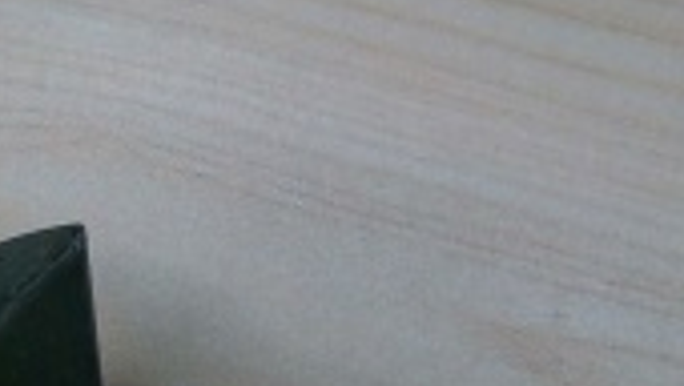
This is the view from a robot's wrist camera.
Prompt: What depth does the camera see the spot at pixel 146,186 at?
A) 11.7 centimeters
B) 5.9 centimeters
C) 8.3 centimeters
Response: A)

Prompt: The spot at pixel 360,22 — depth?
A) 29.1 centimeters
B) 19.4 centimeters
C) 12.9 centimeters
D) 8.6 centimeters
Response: C)

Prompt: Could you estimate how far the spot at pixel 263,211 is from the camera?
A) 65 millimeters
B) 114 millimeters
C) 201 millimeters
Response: B)

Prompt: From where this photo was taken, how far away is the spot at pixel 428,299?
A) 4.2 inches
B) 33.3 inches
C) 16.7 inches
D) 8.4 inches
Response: A)

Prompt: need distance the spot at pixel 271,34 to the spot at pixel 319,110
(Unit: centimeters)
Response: 1.5 centimeters

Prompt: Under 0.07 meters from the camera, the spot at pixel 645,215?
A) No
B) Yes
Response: A)

